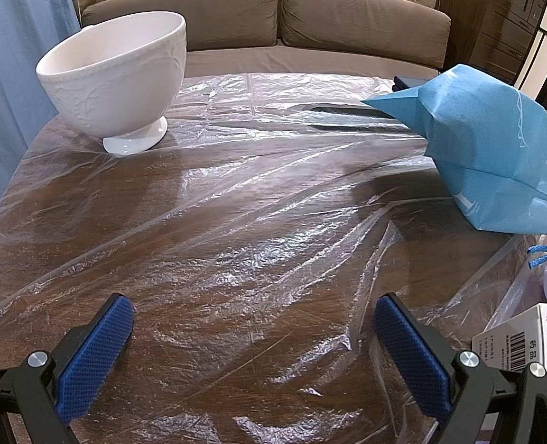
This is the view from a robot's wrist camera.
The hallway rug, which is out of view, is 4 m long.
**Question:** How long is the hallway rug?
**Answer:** 4 m

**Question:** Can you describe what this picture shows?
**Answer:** A gripper with two blue-padded fingers reaches over a brown table covered in clear plastic, with a white footed bowl, a light blue crumpled item and a small box on it, and a brown sofa behind.

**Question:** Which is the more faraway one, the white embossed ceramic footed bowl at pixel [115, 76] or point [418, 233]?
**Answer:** point [418, 233]

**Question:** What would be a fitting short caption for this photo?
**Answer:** Gripper over a plastic-covered table

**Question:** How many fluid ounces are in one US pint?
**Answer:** 16 fluid ounces

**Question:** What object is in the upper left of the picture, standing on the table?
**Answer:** A white footed bowl

